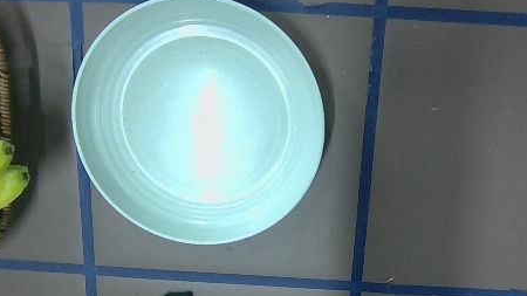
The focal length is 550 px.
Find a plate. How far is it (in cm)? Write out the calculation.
Location: (197, 107)
Endpoints: (73, 119), (323, 119)
Size in pixels = 323 - 73 = 250 px
Physical size ~ 19.7 cm
Distance from the camera = focal length * physical size / size in pixels = 550 * 19.7 / 250 = 43.3 cm
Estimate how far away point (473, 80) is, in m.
0.440
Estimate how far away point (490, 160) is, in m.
0.457
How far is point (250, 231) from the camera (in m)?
0.458
